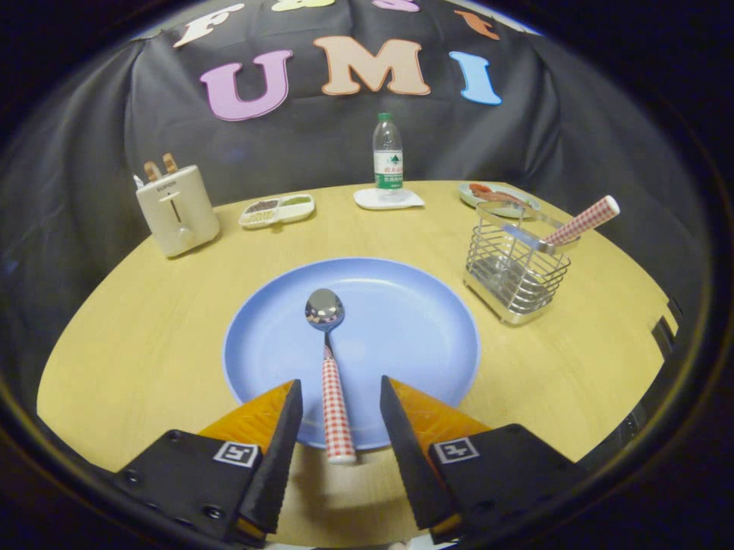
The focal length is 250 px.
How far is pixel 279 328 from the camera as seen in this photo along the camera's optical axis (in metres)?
0.22

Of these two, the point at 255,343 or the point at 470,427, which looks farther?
the point at 255,343

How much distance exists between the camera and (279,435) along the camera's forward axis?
78 mm

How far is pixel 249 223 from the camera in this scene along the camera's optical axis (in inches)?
17.25

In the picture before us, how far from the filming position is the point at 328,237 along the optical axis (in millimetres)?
406

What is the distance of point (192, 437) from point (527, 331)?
0.29 metres

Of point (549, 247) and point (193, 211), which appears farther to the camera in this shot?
point (193, 211)

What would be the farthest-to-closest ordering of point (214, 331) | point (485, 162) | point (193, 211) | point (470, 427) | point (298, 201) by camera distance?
point (485, 162) > point (298, 201) > point (193, 211) > point (214, 331) > point (470, 427)

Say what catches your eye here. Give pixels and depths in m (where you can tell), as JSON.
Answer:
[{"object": "blue plate", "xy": [416, 321], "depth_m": 0.233}, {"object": "slanting handle", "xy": [580, 222]}, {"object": "spoon", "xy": [331, 367], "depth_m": 0.175}, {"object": "wire cutlery holder", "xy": [515, 267]}]

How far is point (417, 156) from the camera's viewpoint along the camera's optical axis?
724 mm

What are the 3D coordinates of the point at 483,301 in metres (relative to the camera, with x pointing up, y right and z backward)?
(-0.033, 0.133, -0.262)

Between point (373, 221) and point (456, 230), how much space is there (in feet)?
0.49

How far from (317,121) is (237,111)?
0.26m

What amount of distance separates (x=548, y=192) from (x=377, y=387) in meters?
1.06

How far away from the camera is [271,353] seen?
20.0 cm

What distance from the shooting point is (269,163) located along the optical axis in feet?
2.17

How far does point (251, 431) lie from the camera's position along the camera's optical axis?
0.08 m

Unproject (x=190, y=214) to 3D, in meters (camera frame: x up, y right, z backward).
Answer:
(0.129, -0.308, -0.353)
